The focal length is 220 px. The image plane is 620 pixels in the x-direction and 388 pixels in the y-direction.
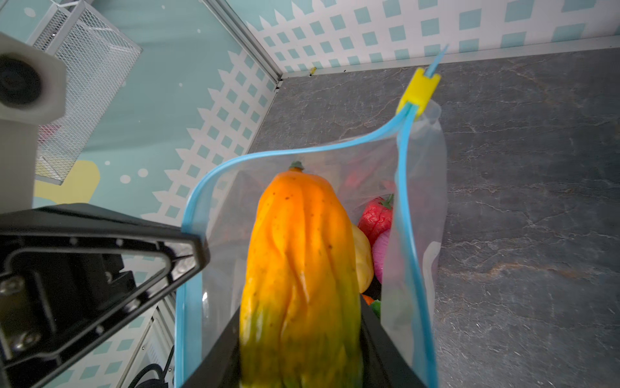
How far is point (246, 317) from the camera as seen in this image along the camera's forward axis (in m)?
0.064

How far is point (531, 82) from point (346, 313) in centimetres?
43.8

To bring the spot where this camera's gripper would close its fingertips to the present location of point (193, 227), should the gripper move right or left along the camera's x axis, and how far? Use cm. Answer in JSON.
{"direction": "left", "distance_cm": 5.2}

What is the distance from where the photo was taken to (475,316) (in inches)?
10.33

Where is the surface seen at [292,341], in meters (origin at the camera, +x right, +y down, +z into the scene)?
(-0.004, 0.041, 0.061)

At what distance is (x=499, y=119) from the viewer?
321 mm

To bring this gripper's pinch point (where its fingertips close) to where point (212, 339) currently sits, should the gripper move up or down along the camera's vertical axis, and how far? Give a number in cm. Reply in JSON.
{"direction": "down", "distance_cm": 2.8}

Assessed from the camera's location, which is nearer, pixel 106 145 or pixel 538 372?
pixel 538 372

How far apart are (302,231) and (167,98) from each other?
628 millimetres

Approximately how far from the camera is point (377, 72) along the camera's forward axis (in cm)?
48.2

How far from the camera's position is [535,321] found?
0.773ft

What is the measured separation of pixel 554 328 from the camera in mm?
227

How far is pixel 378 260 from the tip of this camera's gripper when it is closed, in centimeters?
20.2

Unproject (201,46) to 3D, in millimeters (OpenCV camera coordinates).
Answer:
(-274, -343, 573)

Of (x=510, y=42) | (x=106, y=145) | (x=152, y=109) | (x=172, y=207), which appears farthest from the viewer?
(x=172, y=207)

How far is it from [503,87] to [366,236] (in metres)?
0.301

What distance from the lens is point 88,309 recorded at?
10.5 centimetres

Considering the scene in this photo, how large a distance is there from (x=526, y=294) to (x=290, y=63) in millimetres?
707

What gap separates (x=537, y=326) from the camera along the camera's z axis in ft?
0.768

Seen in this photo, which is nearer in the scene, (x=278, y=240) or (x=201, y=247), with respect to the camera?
(x=278, y=240)

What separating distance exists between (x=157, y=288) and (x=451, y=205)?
1.173 feet

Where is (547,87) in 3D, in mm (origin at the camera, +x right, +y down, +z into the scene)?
(339, -126, 301)

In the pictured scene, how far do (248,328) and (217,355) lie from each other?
1.4cm

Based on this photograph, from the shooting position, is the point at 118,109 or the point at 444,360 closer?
the point at 444,360

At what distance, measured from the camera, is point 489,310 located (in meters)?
0.258

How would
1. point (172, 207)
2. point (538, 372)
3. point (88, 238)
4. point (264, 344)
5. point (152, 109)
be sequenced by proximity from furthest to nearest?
1. point (172, 207)
2. point (152, 109)
3. point (538, 372)
4. point (88, 238)
5. point (264, 344)

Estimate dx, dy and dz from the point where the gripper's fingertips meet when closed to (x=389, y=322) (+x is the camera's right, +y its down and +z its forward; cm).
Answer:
(4.9, 2.3, 2.9)
